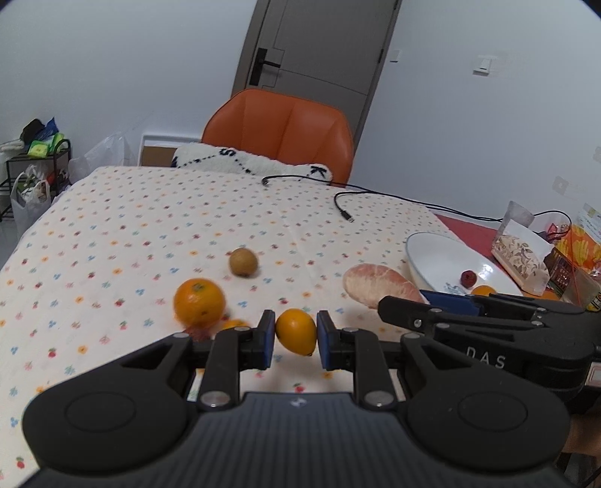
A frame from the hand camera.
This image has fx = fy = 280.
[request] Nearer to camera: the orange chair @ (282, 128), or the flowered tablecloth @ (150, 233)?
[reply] flowered tablecloth
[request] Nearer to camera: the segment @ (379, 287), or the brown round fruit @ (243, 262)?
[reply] segment
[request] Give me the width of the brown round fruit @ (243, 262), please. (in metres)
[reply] 0.028
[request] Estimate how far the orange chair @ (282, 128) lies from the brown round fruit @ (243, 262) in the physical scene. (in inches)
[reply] 29.0
